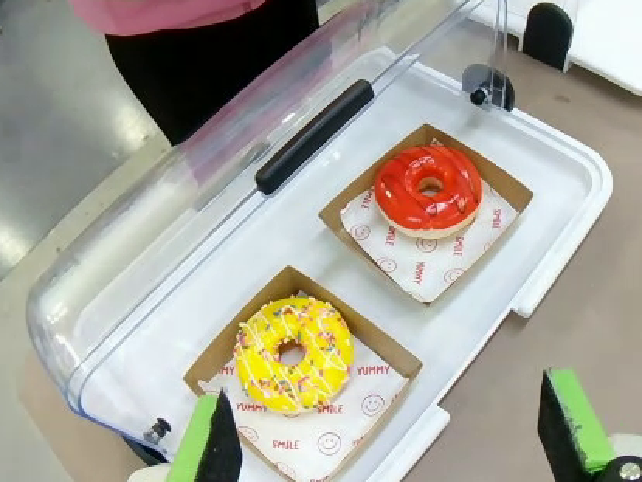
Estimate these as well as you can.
Looking at this photo, what's the depth of the yellow donut at (293, 355)?
43.7cm
Of the two, the spot at (239, 189) and the spot at (572, 16), which is closest to the camera?
The spot at (239, 189)
At what distance from the camera does the spot at (455, 53) appear?
44.4cm
In three-dimensional space, how far apart are the yellow donut at (293, 355) and the spot at (388, 254)?
12.1cm
Report the depth value at the spot at (489, 217).
48.5cm
Estimate the camera's range to the spot at (300, 278).
46.4cm
